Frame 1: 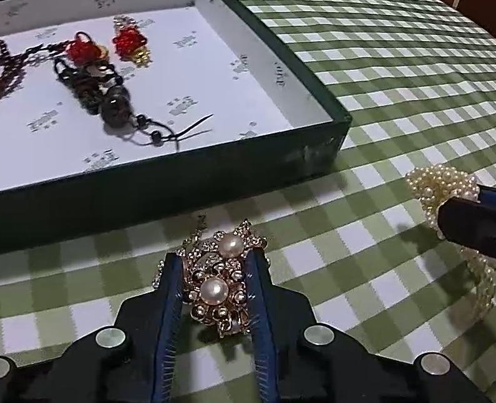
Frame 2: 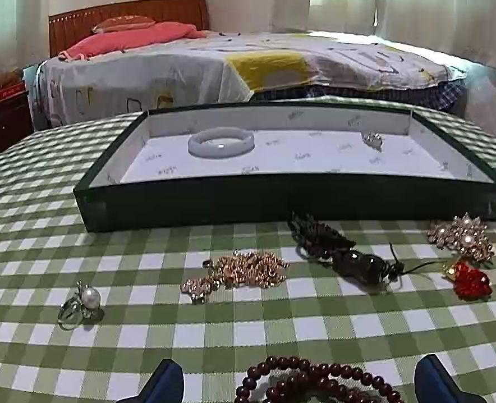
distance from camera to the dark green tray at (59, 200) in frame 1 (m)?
0.124 metres
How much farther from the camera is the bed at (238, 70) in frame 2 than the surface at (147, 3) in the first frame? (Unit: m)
0.383 metres
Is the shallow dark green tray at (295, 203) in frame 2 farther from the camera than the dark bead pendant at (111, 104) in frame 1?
yes
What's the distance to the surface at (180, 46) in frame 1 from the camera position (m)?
0.247 metres
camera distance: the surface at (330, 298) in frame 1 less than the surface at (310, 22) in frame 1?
yes
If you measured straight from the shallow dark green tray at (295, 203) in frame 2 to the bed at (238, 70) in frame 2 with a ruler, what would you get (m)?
0.508 metres
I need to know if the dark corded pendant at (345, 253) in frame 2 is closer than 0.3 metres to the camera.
yes
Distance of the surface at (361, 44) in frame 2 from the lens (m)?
1.545 metres
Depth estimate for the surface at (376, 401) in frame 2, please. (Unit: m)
0.110 metres
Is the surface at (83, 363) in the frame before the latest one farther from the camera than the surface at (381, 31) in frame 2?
no
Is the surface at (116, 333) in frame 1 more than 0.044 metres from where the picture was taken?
yes
